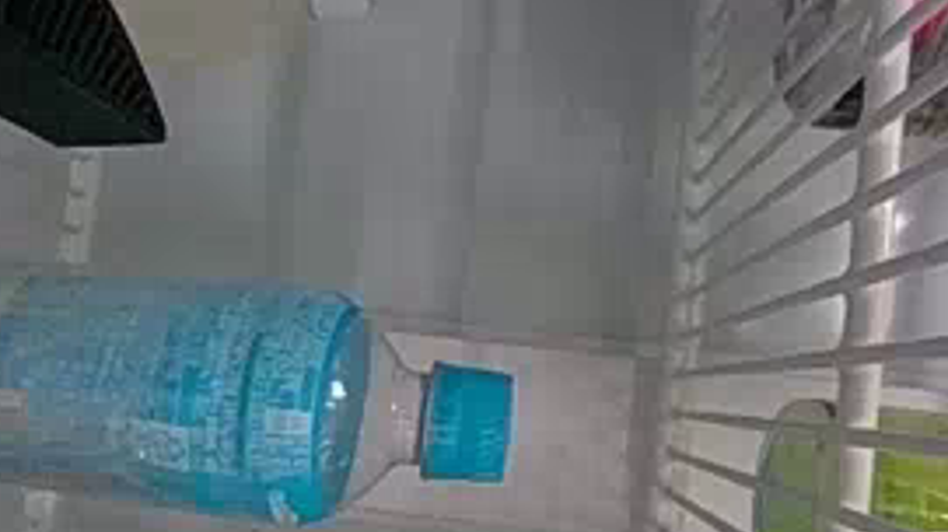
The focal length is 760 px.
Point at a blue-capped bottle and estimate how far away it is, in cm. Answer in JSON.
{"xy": [218, 400], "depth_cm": 17.9}
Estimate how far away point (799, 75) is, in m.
0.21
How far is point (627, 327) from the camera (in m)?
0.36
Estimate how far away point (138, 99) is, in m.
0.18
